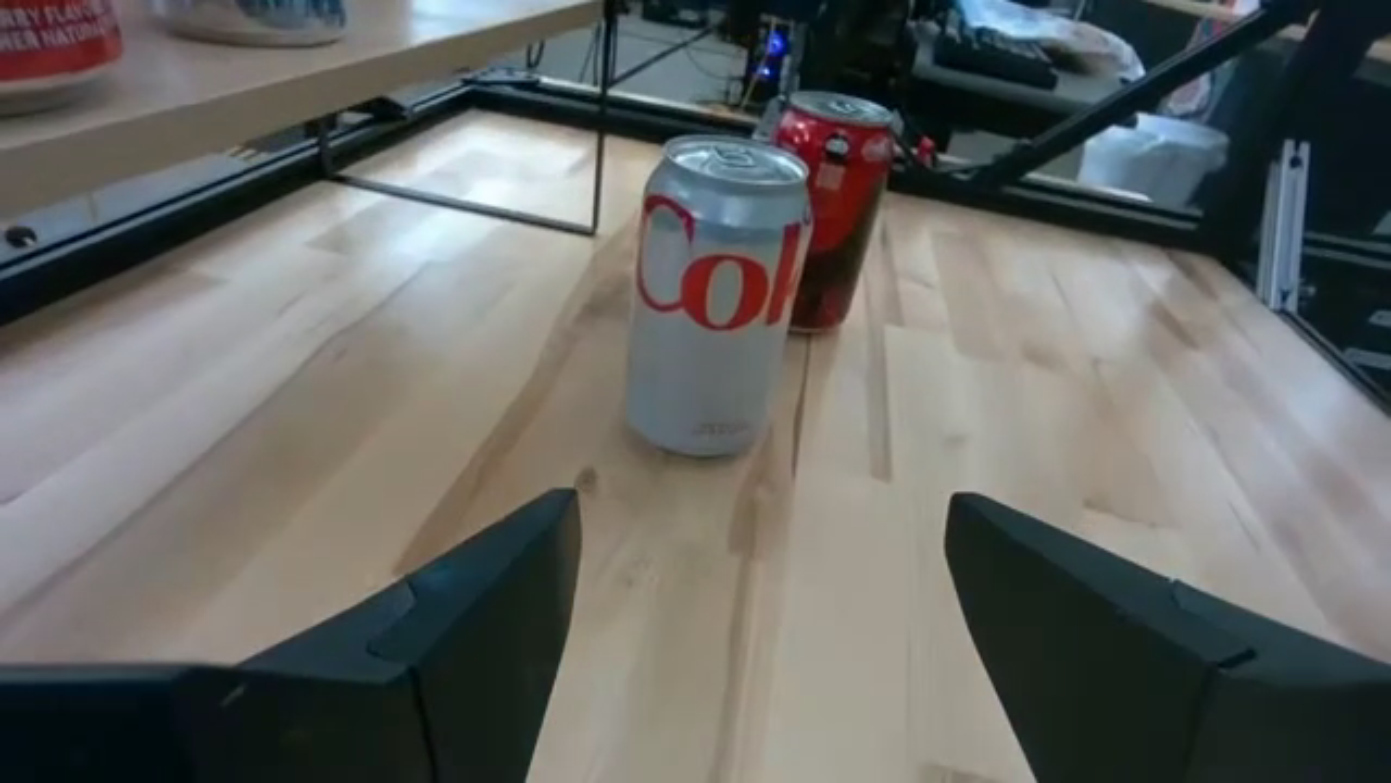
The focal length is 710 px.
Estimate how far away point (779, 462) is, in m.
0.318
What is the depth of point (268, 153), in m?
0.480
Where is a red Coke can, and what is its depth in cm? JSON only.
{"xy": [837, 177], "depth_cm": 35.6}
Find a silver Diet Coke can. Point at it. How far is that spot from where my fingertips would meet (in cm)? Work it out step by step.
Where the fingertips would meet: pixel (766, 521), depth ≈ 11.0 cm
Silver Diet Coke can: pixel (711, 294), depth ≈ 25.9 cm
Forward = object depth − fingertip depth = 25.9 − 11.0 = 14.9 cm
Right of the fingertips ≈ -0.6 cm
Down from the fingertips ≈ -5.7 cm
Straight-line distance = √(forward² + right² + down²) = √(14.9² + (-0.6)² + (-5.7)²) = 16.0 cm
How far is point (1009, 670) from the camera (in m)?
0.089
